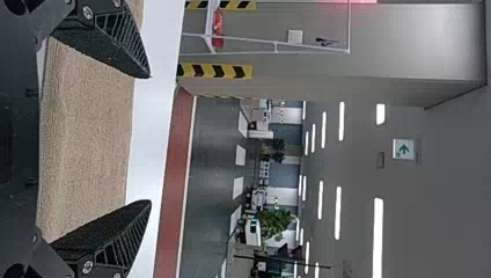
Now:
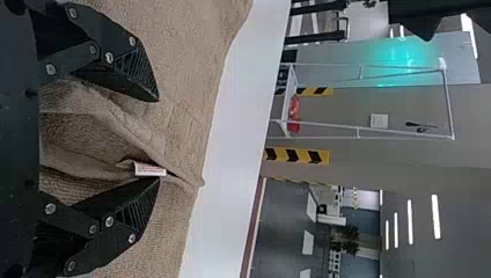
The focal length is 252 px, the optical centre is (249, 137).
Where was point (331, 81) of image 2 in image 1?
out of view
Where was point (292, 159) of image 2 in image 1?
[218, 74]
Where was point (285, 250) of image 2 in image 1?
[219, 162]
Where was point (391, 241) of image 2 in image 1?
[309, 148]
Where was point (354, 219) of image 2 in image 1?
[281, 133]
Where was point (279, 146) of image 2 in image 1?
[206, 62]
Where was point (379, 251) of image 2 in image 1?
[300, 158]
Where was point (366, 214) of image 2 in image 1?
[291, 128]
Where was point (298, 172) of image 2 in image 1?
[225, 87]
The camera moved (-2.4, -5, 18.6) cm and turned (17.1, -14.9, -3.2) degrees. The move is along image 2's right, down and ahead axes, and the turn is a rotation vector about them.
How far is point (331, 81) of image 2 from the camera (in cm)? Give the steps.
In image 1: out of view, so can't triangulate
Estimated depth ≈ 226.6 cm
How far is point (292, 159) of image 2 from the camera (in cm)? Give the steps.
In image 1: (218, 74)
Lens distortion: small
With the camera's turn undone = (218, 74) rotated by (-17.1, 14.9, 3.2) degrees = (286, 151)
Disparity in y = 151 - 159 = -8 px, too small to triangulate
Estimated depth ≈ 215.4 cm
